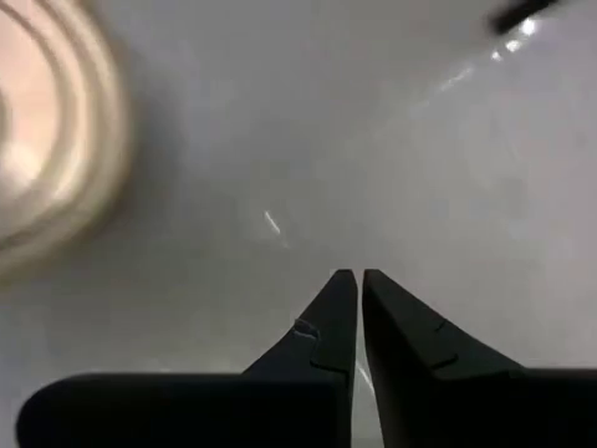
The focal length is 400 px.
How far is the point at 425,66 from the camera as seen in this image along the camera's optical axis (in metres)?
0.165

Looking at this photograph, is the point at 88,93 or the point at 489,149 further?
the point at 489,149

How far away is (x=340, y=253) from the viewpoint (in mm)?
155

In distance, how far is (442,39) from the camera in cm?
16.7

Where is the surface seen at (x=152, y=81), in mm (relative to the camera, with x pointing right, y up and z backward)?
(-49, 49, -141)

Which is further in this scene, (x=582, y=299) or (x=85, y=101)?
(x=582, y=299)

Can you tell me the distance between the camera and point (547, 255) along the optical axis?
0.586 feet

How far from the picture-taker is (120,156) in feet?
0.452

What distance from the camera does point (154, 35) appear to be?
0.141 metres

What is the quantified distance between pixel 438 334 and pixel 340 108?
109 mm

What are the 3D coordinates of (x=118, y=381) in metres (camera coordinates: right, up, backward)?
(-0.016, -0.014, -0.037)

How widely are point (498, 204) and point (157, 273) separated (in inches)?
5.60

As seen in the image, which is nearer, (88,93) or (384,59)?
(88,93)

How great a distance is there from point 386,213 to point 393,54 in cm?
6.5

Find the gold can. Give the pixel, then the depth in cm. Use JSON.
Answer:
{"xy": [6, 137], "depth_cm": 13.0}

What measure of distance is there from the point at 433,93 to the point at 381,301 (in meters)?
0.116

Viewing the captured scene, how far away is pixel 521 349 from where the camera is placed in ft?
0.573

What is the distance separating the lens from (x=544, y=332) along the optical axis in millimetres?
177
